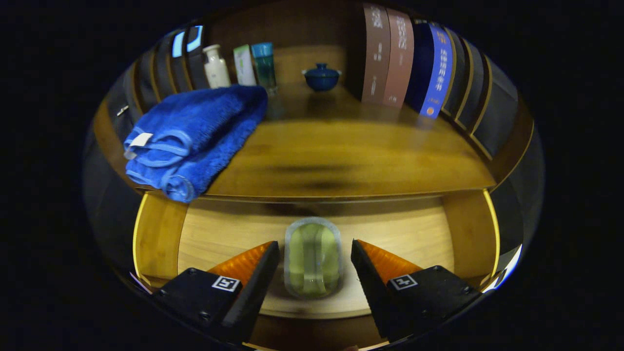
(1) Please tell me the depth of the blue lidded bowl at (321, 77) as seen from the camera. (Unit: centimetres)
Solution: Roughly 21.2 centimetres.
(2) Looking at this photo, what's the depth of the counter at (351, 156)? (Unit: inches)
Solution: Roughly 5.7 inches.
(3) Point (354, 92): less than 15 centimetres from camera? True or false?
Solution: False.
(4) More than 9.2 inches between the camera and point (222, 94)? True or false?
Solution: False.
